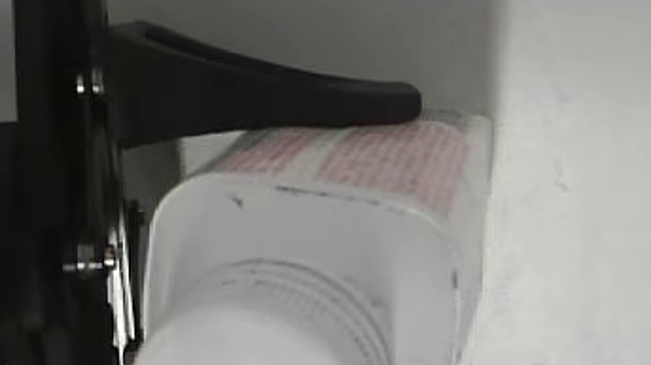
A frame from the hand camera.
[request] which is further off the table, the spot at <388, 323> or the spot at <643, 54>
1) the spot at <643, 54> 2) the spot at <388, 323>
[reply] 2)
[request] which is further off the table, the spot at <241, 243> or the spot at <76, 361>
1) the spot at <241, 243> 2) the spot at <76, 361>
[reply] 1)
